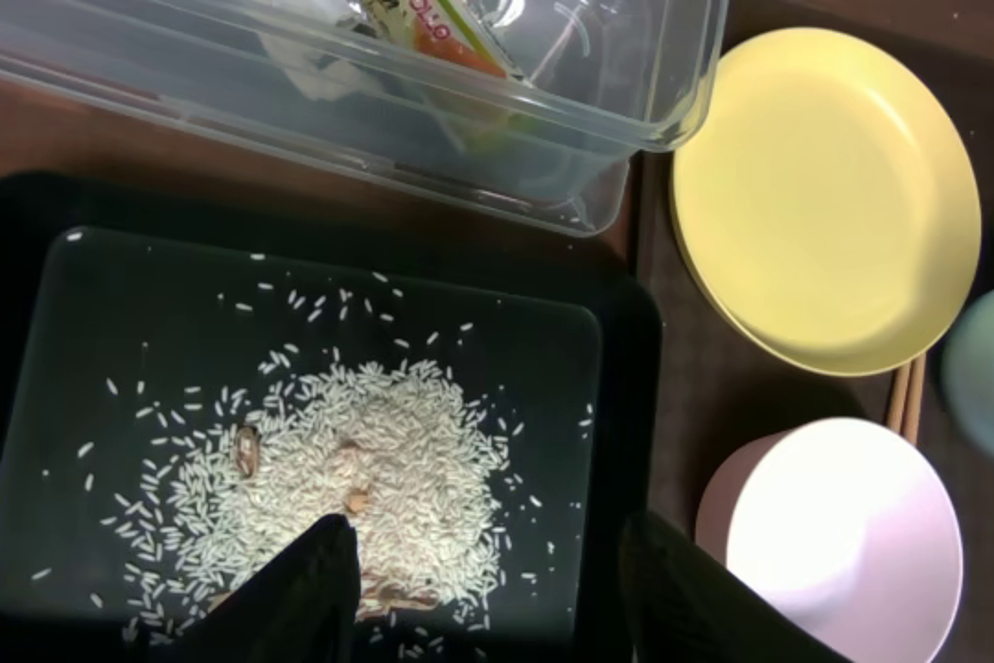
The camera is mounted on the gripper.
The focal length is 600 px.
Prompt: Sideways move to line up with the white bowl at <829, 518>, please. Answer in m. Answer in JSON. Use signs: + is right.
Response: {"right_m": 0.176}

Prompt: The pale yellow plate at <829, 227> closer than 0.15 m to the fingertips? Answer in JSON.
Response: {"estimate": false}

Prompt: Along the approach direction, how far is the white bowl past the fingertips, in m? Answer in JSON.
Response: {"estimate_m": 0.159}

Prompt: I need the distance from the fingertips to the black tray at <56, 304>. Answer in m. Answer in JSON.
Response: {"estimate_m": 0.235}

